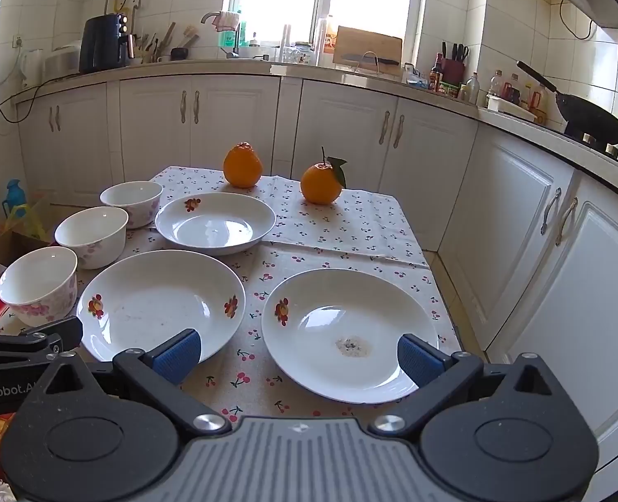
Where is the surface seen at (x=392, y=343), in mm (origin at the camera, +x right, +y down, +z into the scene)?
(90, 99, 313)

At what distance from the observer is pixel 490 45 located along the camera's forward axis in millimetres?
1077

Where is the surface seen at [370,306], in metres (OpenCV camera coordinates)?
(0.072, 0.064, 0.352)

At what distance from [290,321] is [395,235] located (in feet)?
1.02

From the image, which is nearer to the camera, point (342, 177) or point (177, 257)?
point (177, 257)

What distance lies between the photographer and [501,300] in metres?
0.86

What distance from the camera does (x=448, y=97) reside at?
1.02 meters

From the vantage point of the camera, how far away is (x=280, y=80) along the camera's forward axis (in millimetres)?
1072

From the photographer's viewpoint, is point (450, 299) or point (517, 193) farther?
point (450, 299)

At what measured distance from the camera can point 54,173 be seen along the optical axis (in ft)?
4.17

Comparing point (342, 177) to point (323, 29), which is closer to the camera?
point (342, 177)

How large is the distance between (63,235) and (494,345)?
3.779 feet

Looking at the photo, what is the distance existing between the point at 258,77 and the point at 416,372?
123.0 cm

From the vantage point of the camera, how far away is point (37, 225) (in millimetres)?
966

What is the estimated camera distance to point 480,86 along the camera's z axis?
1173mm

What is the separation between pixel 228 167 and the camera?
59.9cm

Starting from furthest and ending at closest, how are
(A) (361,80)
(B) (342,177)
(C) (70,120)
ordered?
(C) (70,120) > (A) (361,80) > (B) (342,177)

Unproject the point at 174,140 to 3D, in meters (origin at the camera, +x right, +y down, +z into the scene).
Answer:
(-0.594, -0.498, 1.209)

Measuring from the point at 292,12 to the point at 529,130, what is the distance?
1407 millimetres

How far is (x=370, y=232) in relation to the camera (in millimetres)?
541

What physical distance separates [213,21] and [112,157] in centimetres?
84.9

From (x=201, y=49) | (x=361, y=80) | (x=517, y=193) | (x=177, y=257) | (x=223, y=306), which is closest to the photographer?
(x=223, y=306)

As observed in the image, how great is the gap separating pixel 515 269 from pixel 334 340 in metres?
0.80
